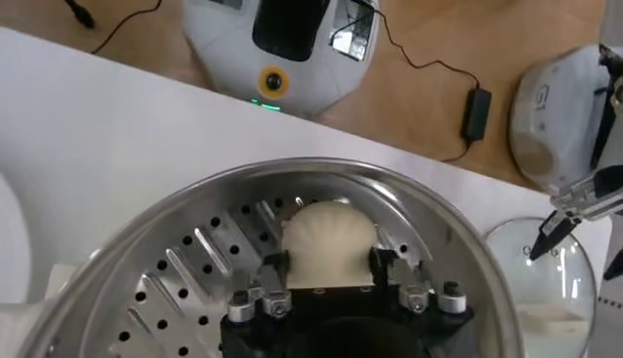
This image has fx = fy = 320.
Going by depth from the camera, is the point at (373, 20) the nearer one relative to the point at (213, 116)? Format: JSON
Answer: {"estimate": false}
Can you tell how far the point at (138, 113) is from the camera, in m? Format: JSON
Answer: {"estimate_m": 0.338}
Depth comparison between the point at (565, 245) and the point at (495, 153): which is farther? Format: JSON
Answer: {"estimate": "point at (495, 153)"}
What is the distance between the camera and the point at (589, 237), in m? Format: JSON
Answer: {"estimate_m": 0.535}
